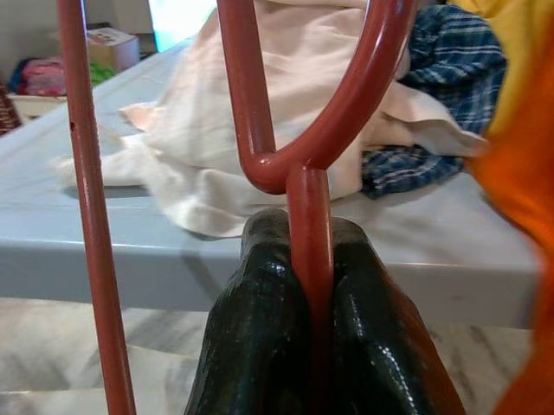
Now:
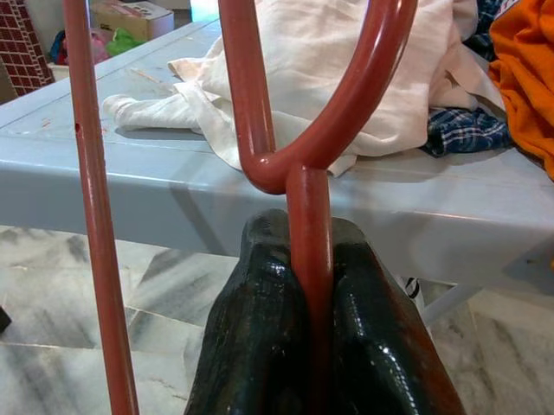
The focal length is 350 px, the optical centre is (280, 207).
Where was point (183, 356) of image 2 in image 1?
[164, 388]
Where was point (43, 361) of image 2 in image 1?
[14, 409]
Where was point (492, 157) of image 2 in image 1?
[426, 196]
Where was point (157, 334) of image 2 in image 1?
[136, 367]
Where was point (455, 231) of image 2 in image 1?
hidden
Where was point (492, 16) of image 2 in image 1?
[426, 52]
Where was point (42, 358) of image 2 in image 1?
[13, 406]
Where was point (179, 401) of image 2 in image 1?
out of view
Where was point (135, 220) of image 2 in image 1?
[84, 283]
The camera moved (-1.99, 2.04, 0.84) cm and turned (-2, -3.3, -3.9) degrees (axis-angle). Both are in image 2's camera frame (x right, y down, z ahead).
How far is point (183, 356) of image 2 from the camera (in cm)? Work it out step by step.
Match in image 1: (164, 388)
Lens distortion: small
With the camera's turn undone = (164, 388) rotated by (2, 3.3, 3.9) degrees = (177, 362)
Parallax in x = 177 − 183 = -6 px, too small to triangulate
Depth by eye ≈ 88.8 cm
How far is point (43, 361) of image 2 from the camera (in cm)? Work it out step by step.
Match in image 1: (14, 409)
Lens distortion: small
With the camera's turn undone = (14, 409) rotated by (2, 3.3, 3.9) degrees = (37, 369)
Parallax in y = 369 − 361 = 8 px, too small to triangulate
Depth by eye ≈ 87.1 cm
